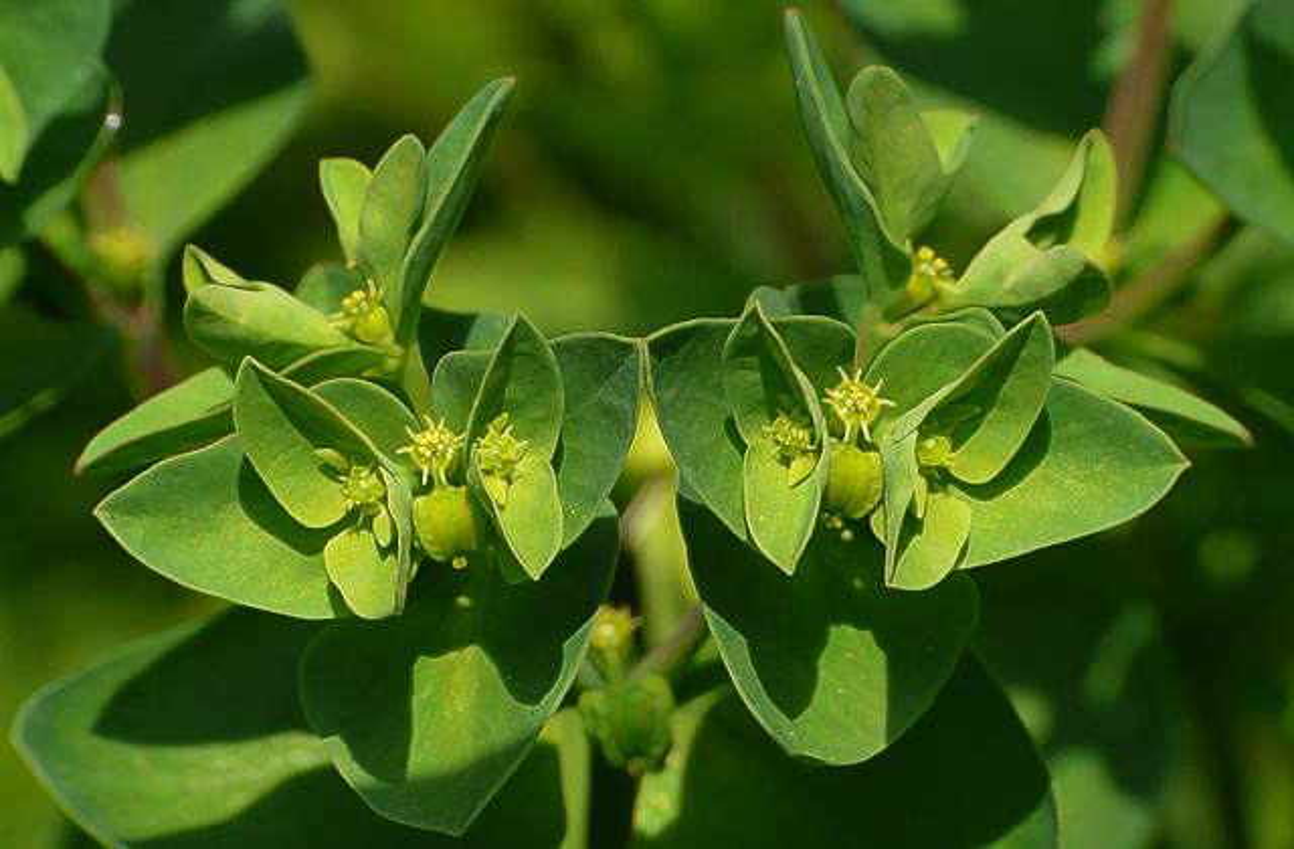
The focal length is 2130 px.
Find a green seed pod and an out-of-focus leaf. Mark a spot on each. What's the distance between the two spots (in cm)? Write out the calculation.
Green seed pod: at (854, 482), depth ≈ 6.1 cm
Out-of-focus leaf: at (854, 803), depth ≈ 6.9 cm
Gap across the image ≈ 1.1 cm
Depth gap = 6.9 - 6.1 = 0.8 cm
Distance = √(gap across the image² + depth gap²) = √(1.1² + 0.8²) = 1.4 cm
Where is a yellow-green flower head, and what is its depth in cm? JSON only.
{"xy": [856, 405], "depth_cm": 6.1}
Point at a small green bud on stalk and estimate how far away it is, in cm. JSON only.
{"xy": [449, 524], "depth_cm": 6.1}
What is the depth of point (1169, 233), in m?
0.090
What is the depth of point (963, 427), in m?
0.062
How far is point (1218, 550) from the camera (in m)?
0.095
